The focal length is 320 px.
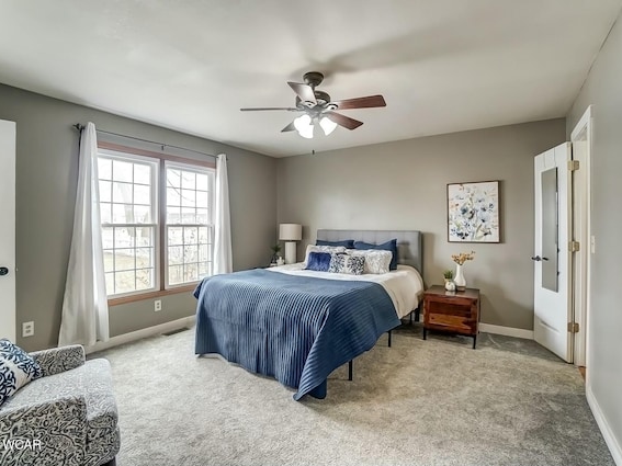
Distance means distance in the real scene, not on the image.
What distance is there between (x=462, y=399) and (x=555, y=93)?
284cm

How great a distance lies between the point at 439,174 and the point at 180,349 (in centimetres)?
382

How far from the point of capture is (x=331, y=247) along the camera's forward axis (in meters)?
4.61

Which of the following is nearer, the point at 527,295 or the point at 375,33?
the point at 375,33

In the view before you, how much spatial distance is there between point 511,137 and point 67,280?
511 centimetres

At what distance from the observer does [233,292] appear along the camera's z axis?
3065 millimetres

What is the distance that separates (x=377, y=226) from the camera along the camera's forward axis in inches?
190

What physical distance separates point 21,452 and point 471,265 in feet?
14.2

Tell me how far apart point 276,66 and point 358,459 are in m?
2.68

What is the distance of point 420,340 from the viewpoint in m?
3.75

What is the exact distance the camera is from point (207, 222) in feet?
15.6

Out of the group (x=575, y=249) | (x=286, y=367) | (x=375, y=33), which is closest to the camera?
(x=375, y=33)

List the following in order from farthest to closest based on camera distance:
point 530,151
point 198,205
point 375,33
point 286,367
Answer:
point 198,205 > point 530,151 > point 286,367 > point 375,33

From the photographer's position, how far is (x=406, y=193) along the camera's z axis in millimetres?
4597

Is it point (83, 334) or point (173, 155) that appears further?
point (173, 155)

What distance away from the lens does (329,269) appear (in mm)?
4200

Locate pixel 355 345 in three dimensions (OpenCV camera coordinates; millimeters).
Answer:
(359, 901, 2580)

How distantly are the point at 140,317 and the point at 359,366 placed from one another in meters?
2.63

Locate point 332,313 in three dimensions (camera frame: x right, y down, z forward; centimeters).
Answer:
(17, 62, 249)

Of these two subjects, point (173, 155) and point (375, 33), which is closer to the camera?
point (375, 33)

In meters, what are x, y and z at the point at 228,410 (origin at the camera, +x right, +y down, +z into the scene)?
(-0.58, 1.26, 2.29)

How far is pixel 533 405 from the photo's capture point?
2350mm

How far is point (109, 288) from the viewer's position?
363cm
